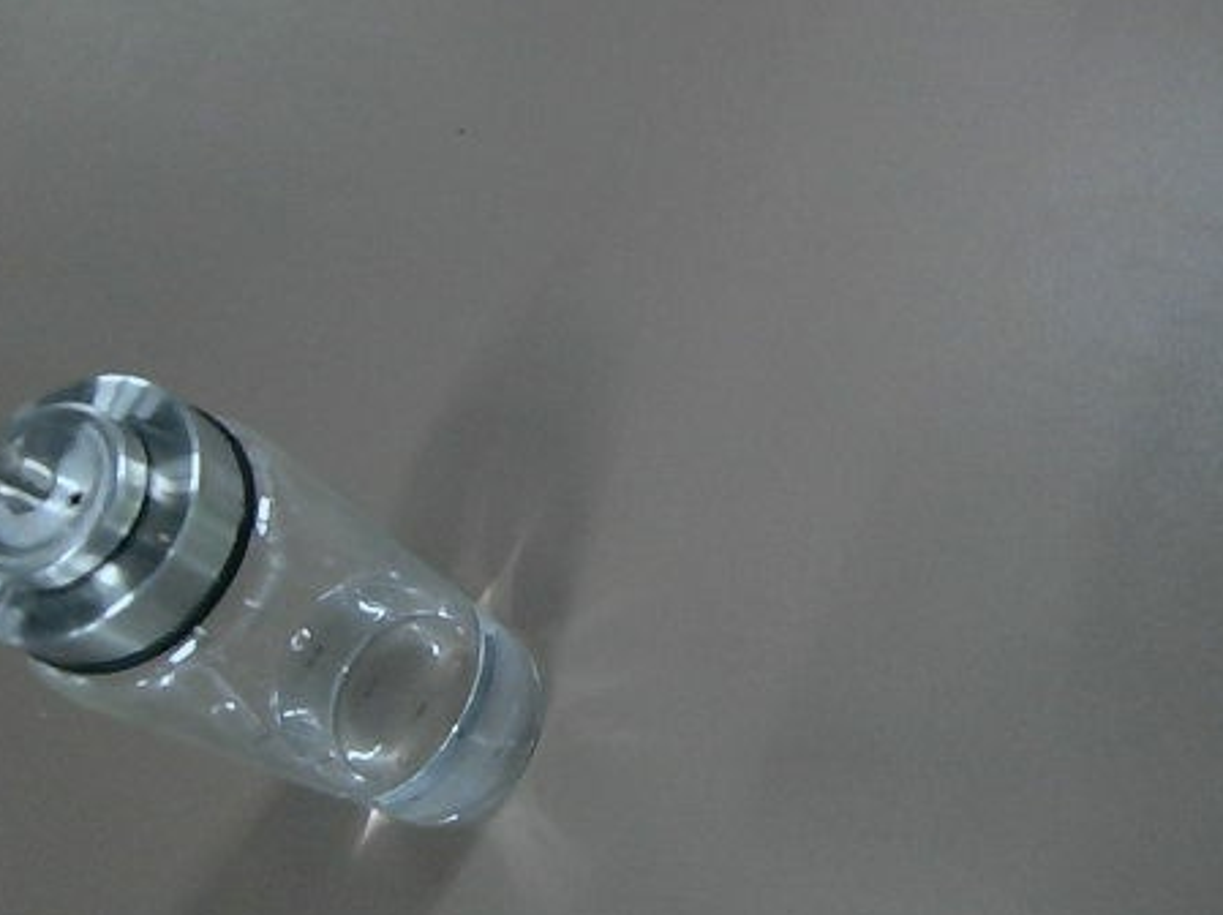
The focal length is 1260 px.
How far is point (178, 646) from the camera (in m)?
0.226
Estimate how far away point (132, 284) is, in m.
0.460
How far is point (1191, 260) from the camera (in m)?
0.379
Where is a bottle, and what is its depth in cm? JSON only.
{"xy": [186, 586], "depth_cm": 22.1}
